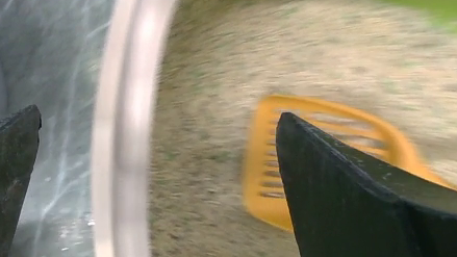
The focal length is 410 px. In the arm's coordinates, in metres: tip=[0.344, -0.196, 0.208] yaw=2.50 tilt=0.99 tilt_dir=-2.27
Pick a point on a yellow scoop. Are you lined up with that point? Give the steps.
Yellow scoop: pixel (365, 132)
Going straight down, the gripper lands at: (153, 117)
Error right in the picture ≈ 0.160 m
Error up in the picture ≈ -0.010 m
Picture right, in the arm's axes = (cos(yaw), sin(yaw)) = (cos(2.50), sin(2.50)) = (-0.801, 0.598)
Picture up, in the arm's axes = (-sin(yaw), cos(yaw)) = (-0.598, -0.801)
Move = error right × picture right + error up × picture up = 0.160 × (-0.801, 0.598) + (-0.010) × (-0.598, -0.801) = (-0.122, 0.104) m
New position = tip + move = (0.344, -0.196) + (-0.122, 0.104) = (0.222, -0.092) m
Length of the move = √((-0.122)² + 0.104²) = 0.160 m
Lined up (within 0.02 m)? 0.160 ≥ 0.02, so no
